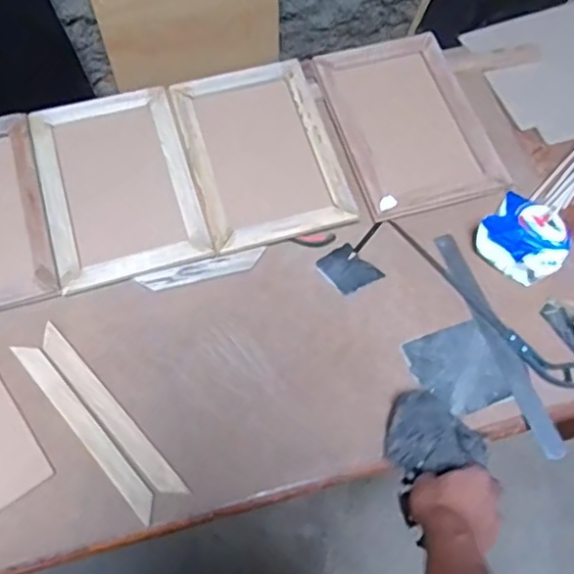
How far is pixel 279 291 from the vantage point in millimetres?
801

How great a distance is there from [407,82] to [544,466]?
3.348 feet

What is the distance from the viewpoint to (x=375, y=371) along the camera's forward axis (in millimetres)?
757

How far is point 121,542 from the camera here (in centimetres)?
67.1

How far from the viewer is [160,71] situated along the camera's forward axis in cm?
116.1

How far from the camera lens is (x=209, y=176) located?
0.84m

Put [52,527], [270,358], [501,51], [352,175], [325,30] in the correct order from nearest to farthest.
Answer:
[52,527], [270,358], [352,175], [501,51], [325,30]

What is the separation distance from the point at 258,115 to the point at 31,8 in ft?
1.45

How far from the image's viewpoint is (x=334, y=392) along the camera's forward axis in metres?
0.75

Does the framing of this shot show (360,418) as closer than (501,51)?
Yes

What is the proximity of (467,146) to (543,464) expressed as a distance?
93.1 centimetres

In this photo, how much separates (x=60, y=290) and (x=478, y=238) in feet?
1.85

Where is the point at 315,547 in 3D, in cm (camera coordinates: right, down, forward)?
(6.8, 61.3, 135.8)

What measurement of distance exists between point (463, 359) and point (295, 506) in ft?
2.63

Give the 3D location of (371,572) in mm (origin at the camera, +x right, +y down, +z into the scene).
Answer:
(193, 650, 1312)

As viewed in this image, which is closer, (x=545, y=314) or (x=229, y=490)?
(x=229, y=490)

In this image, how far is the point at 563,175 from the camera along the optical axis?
892mm

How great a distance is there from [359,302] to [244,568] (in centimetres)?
79.9

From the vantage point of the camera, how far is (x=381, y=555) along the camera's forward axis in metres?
1.33

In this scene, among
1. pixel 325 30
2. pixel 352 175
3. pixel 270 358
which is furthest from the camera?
pixel 325 30

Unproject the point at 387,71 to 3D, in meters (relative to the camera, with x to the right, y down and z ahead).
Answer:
(0.155, -0.331, 0.938)

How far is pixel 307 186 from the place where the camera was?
0.84m

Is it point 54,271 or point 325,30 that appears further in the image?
point 325,30
